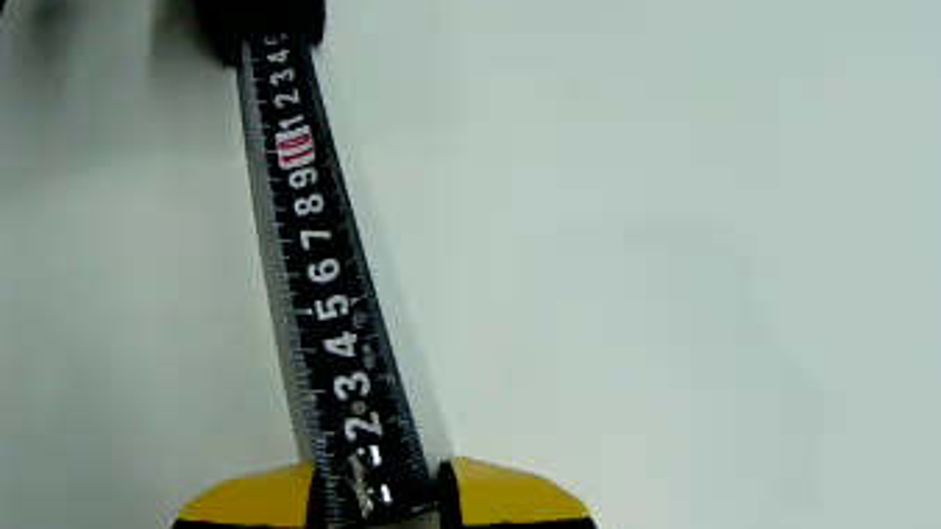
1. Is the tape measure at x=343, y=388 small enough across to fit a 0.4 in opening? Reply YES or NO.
NO
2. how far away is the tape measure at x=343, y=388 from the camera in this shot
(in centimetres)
Close to 12.4 cm.
